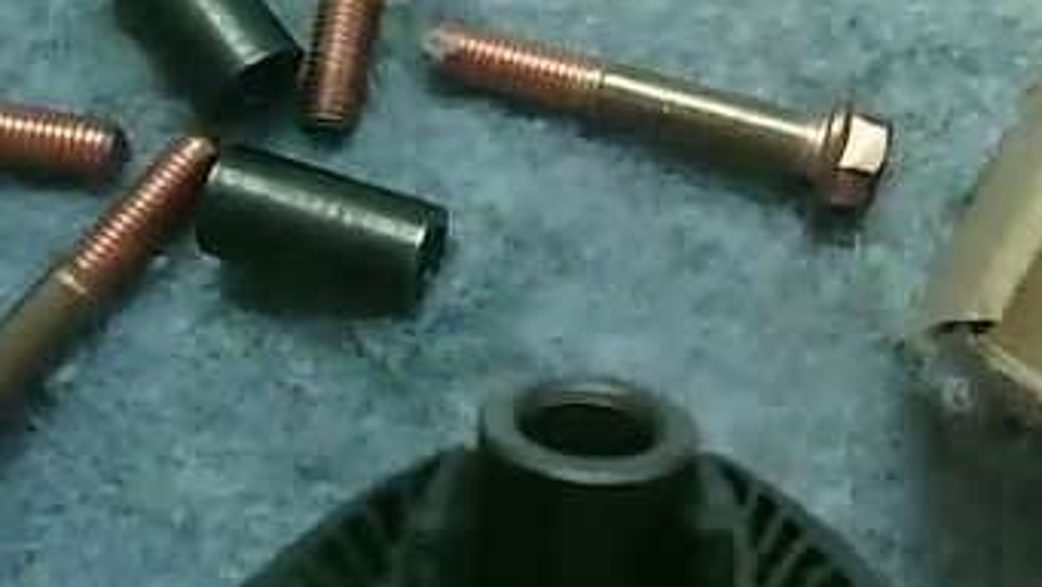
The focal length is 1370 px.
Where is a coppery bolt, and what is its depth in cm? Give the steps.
Pixel: (838, 151)
Endpoints: (443, 21), (880, 169)
Size in pixels = √((880 - 443)² + (169 - 21)²) = 461 px
True size ≈ 7.3 cm
Depth = focal length · true size / size in pixels = 1370 · 7.3 / 461 = 21.7 cm
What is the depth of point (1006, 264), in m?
0.168
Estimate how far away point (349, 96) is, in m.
0.218
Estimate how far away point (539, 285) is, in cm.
21.8
